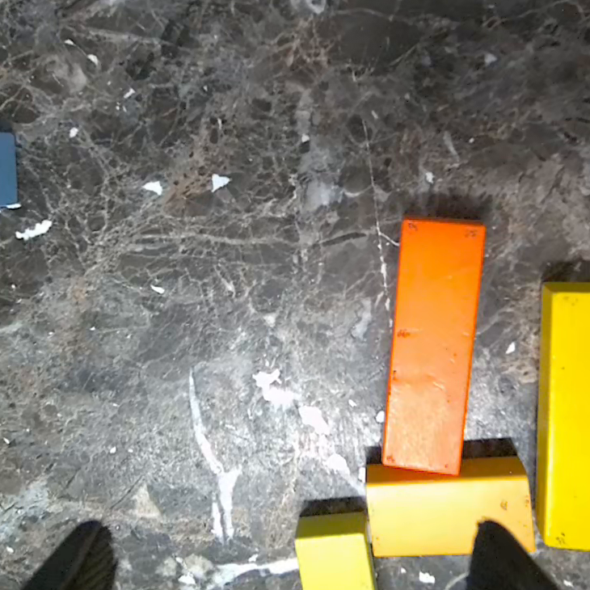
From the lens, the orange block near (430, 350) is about 20.1 centimetres away.
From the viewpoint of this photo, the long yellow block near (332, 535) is 21.7 centimetres away.
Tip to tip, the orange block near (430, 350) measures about 8.9 centimetres.
